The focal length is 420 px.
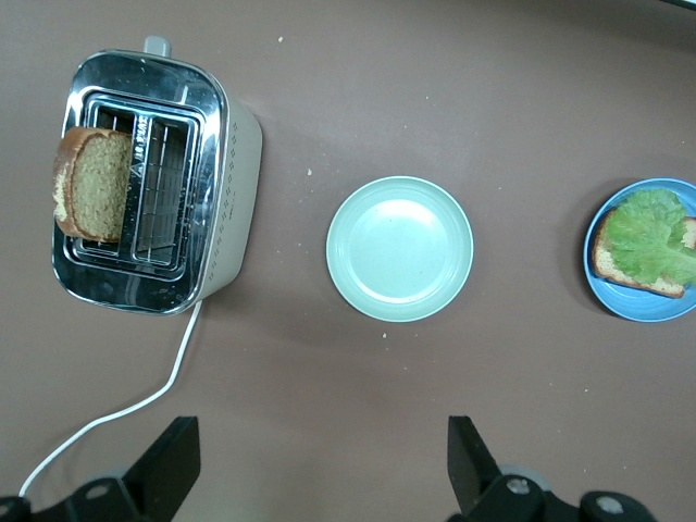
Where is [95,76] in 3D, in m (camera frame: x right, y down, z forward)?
(-0.238, -0.175, 0.387)

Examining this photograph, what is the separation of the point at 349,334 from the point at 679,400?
19.77 inches

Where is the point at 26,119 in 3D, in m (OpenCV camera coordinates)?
(-0.442, -0.199, 0.569)

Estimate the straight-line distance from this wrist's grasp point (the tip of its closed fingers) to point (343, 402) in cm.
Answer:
47.8

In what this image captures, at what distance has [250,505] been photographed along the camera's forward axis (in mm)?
643

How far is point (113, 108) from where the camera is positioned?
15.45 inches

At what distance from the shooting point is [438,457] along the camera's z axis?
63.3cm

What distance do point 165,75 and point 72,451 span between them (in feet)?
1.89

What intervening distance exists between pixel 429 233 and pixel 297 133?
22.6 centimetres

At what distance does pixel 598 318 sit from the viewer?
60.7 cm

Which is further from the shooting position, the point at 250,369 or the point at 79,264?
the point at 250,369

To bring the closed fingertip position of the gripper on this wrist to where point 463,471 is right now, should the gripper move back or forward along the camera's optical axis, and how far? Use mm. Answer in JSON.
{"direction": "back", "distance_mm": 38}

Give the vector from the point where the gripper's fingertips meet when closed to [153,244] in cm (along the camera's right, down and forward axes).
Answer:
(-18.8, -8.3, 25.6)

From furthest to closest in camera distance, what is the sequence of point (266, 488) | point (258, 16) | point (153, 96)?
point (266, 488) → point (258, 16) → point (153, 96)

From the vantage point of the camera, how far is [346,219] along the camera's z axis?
573mm

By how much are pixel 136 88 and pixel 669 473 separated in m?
0.87

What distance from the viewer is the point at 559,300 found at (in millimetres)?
604

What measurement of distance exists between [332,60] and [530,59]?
0.27 m

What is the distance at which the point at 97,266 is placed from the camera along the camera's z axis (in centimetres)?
40.9

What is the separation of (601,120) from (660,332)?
31.8 cm

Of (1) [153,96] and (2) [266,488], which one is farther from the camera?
(2) [266,488]

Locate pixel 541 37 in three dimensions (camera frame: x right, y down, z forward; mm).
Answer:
(253, -305, 558)

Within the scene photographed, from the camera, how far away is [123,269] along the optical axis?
0.41 metres

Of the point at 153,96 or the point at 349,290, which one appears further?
the point at 349,290

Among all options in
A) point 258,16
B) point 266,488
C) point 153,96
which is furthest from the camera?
point 266,488

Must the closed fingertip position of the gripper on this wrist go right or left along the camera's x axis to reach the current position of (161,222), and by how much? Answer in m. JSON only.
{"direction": "left", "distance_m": 0.184}

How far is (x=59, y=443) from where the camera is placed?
628 mm
